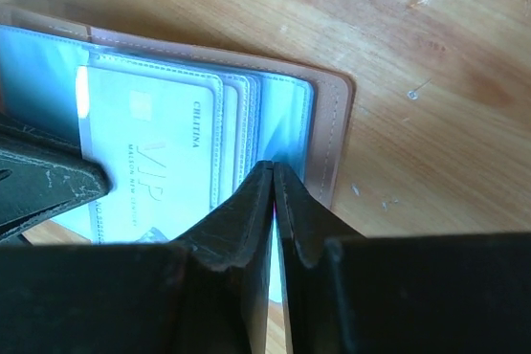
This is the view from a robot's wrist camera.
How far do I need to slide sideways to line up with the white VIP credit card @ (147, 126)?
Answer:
Left by 4.2cm.
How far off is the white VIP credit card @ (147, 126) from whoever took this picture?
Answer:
15.0cm.
